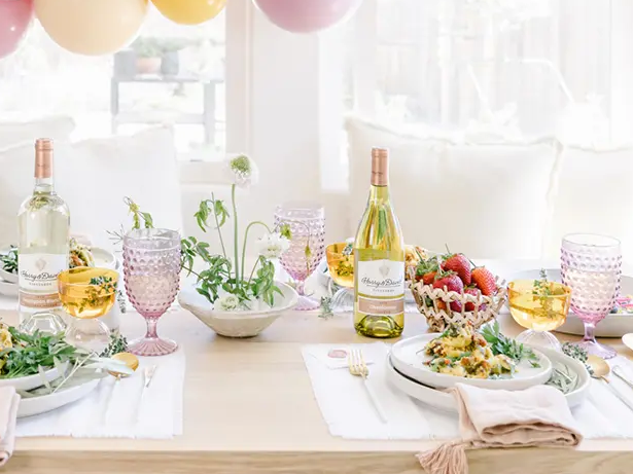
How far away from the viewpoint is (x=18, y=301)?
1745 mm

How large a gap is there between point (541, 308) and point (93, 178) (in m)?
1.43

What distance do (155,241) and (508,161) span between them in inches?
62.8

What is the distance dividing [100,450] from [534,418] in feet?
1.52

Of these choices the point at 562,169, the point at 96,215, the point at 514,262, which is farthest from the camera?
the point at 562,169

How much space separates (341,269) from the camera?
1.83m

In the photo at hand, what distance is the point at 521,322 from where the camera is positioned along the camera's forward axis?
1510 mm

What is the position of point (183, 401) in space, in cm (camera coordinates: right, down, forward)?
(-16, 20, 130)

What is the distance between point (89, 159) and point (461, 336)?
149 centimetres

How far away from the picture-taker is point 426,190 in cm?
286

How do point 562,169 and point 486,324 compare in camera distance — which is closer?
point 486,324

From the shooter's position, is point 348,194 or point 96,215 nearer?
point 96,215

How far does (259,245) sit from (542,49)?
6.25 feet

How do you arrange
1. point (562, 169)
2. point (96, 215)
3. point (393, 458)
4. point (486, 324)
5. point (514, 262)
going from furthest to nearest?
point (562, 169) > point (96, 215) > point (514, 262) > point (486, 324) > point (393, 458)

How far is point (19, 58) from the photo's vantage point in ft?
10.3

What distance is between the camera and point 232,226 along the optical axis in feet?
9.56

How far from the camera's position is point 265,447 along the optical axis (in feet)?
3.80

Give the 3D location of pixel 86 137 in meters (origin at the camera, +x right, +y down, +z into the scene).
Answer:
(-0.68, -0.29, 3.17)

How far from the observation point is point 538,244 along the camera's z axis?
9.48 feet

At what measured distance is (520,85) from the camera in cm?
328

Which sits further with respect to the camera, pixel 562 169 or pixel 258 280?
pixel 562 169

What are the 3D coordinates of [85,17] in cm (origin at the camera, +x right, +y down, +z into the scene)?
(-51, -48, 236)

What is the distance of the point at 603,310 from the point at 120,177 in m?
1.42
